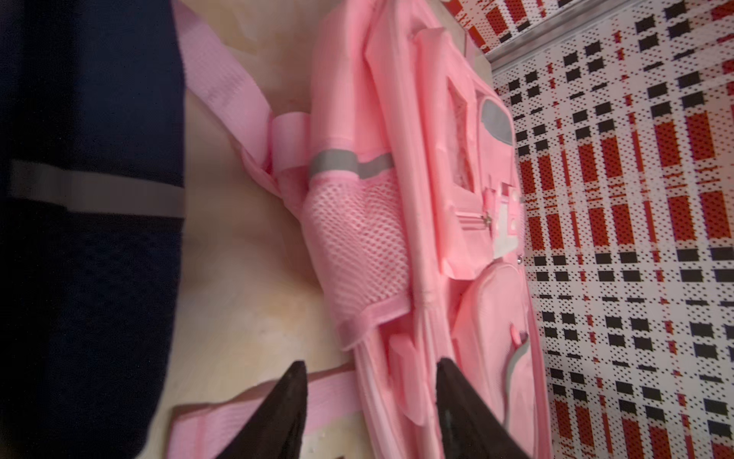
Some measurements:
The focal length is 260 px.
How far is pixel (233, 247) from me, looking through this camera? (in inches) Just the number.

5.2

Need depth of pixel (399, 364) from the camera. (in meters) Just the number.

0.127

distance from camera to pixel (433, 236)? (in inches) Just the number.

5.1

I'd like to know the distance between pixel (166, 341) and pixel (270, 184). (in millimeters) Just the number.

84

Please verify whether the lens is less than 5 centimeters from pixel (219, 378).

No.

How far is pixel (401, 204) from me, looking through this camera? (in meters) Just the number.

0.127

